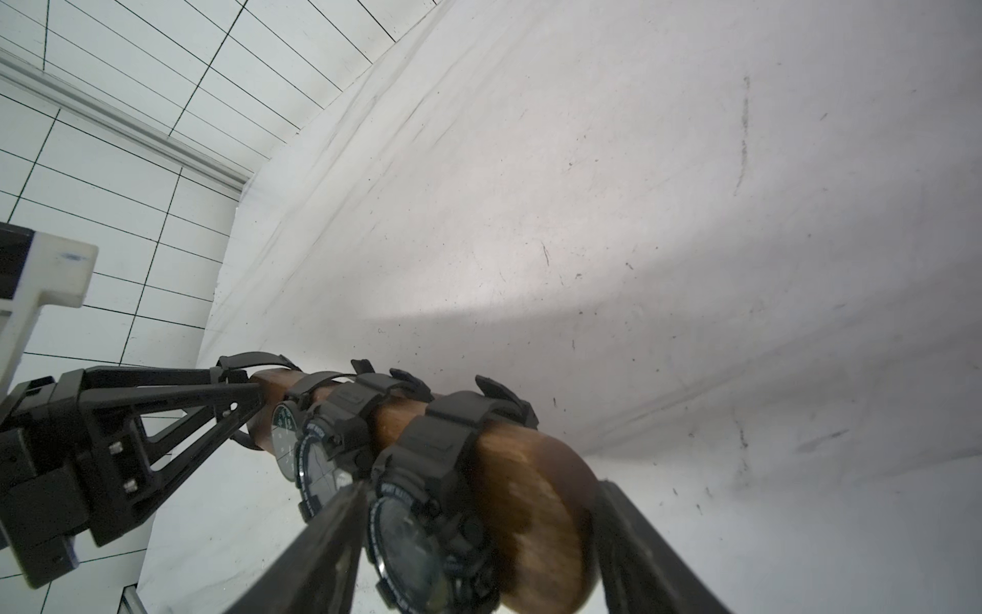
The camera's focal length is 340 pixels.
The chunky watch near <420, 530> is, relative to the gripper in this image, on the left.
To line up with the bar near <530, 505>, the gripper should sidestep right.
